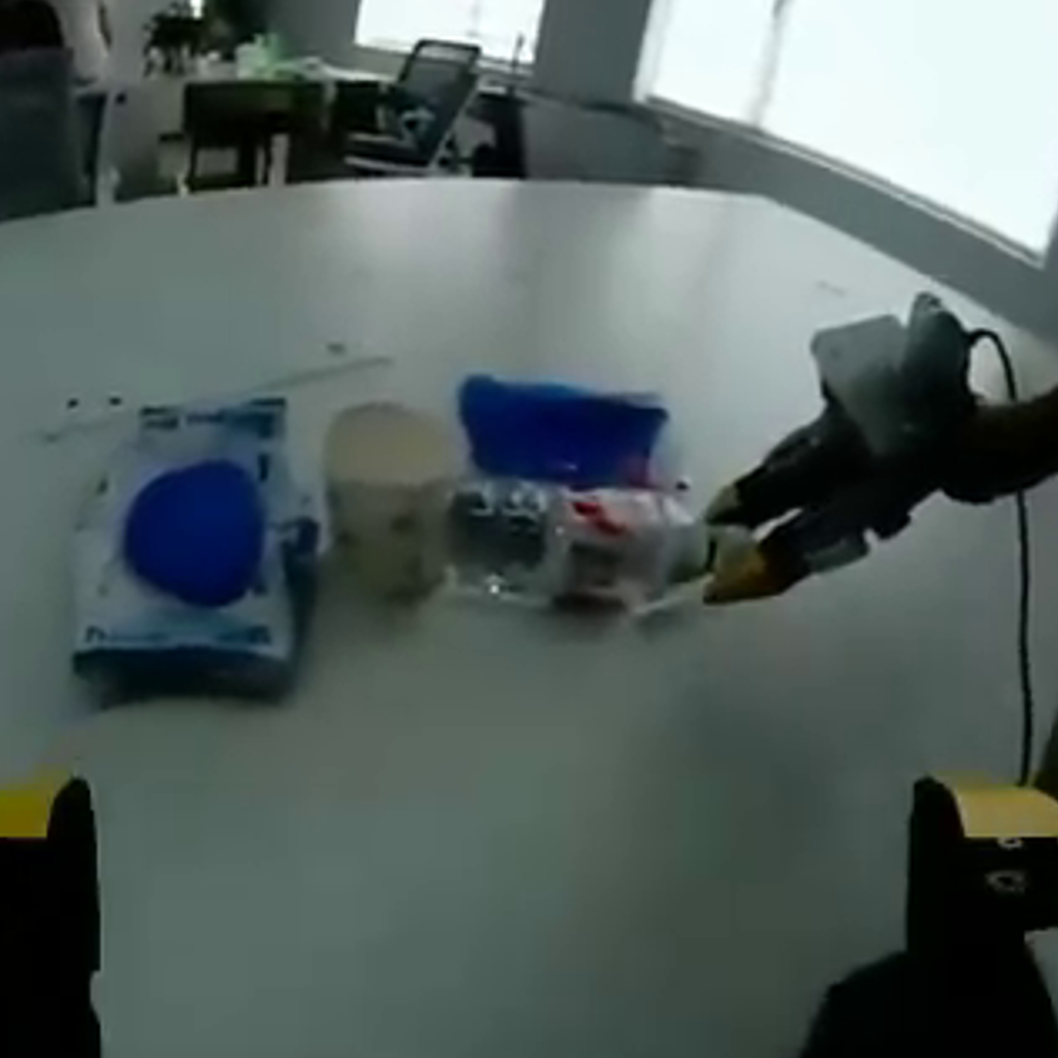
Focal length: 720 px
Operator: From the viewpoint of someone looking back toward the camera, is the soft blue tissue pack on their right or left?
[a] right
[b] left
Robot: [a]
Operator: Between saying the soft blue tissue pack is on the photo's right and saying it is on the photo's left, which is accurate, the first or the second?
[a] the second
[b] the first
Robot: [a]
